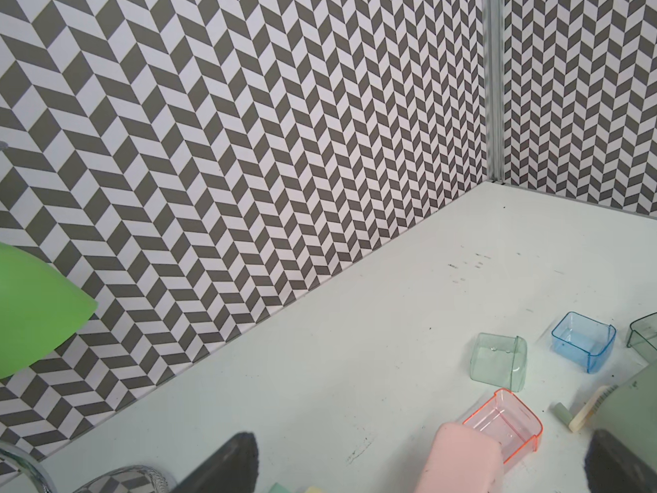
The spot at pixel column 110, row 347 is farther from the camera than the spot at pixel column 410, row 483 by 0.198 metres.
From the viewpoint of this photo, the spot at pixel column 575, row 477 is 0.253 metres away.
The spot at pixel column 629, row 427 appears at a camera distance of 0.224 metres.
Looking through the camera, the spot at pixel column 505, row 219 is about 0.623 metres away.
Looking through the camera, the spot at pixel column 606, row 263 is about 0.434 metres away.
